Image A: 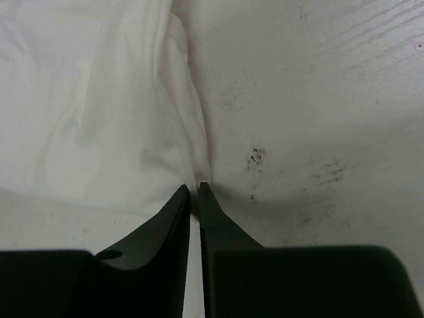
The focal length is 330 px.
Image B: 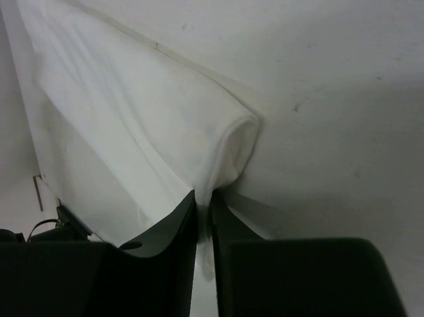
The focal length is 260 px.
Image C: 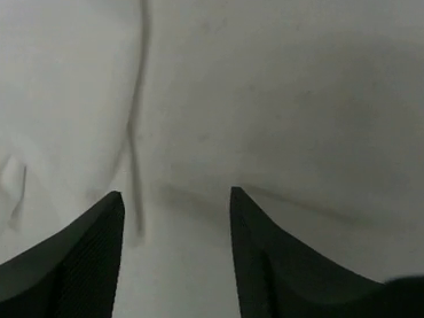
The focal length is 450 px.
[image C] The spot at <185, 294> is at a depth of 7.3 inches.
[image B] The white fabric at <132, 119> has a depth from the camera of 7.6 inches.
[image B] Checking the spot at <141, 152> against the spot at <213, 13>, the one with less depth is the spot at <213, 13>.
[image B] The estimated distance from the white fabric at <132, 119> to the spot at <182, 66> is 2.6 inches.
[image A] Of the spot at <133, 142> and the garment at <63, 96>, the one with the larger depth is the garment at <63, 96>.
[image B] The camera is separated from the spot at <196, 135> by 5.6 inches.
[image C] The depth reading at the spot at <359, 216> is 5.4 inches.
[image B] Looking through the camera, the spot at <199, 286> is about 7.5 inches away.
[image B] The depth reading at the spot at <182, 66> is 5.8 inches.
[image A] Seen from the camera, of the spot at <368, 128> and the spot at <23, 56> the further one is the spot at <23, 56>.
